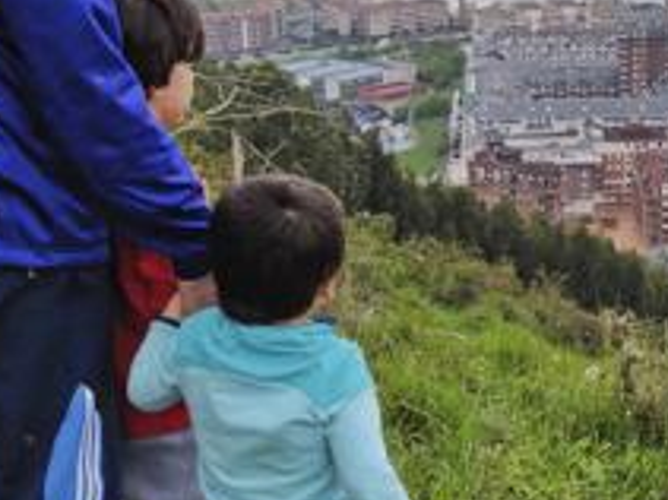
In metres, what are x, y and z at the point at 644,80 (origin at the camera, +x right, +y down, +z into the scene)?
(10.97, -5.98, 51.86)

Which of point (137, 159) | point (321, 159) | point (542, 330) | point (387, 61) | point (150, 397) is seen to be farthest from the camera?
point (387, 61)

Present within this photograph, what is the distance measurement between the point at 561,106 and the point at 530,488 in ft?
140

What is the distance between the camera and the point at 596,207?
35902 mm

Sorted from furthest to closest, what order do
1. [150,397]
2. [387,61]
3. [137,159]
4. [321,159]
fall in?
[387,61] > [321,159] > [150,397] > [137,159]

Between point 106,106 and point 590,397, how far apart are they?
2027mm

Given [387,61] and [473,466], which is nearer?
[473,466]

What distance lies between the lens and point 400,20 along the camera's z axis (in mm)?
59439

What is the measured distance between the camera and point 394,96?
48.1m

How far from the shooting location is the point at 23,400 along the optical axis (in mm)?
1475

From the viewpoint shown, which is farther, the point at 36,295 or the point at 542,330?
the point at 542,330

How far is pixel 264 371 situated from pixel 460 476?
4.17ft

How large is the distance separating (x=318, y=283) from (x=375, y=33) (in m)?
57.1

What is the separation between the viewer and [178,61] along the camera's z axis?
1.63m

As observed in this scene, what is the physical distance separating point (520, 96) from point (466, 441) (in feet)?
144

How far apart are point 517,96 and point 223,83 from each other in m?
42.3

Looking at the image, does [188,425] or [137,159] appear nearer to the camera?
[137,159]

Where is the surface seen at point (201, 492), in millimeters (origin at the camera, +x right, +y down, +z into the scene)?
(-147, 273, 1757)

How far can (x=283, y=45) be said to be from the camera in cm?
5539

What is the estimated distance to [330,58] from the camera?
51842mm

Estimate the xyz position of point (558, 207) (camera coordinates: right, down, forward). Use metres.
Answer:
(5.43, -1.02, 35.81)

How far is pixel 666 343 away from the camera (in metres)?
3.18

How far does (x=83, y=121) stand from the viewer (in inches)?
53.5
